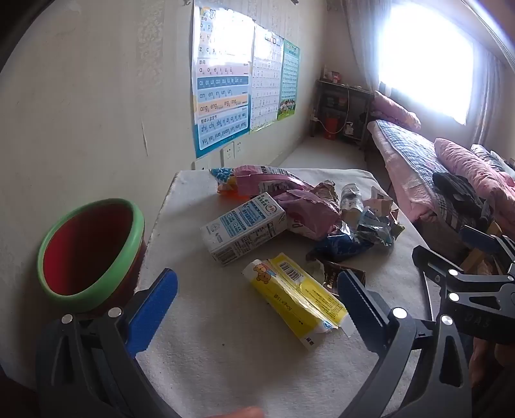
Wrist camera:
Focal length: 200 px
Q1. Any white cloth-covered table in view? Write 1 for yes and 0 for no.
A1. 1

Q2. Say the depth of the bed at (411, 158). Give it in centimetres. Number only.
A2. 62.8

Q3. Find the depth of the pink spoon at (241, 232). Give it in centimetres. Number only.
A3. Pink spoon not found.

